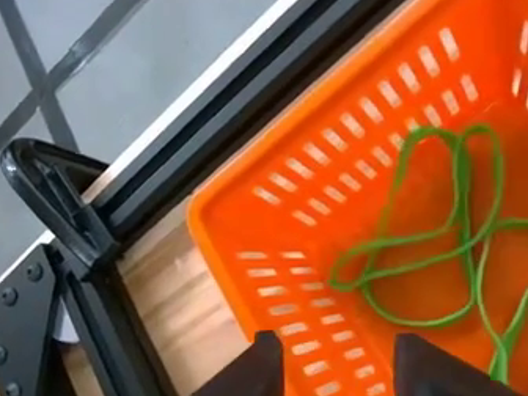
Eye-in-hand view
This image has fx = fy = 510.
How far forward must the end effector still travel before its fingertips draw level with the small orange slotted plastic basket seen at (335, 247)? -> 3.4 inches
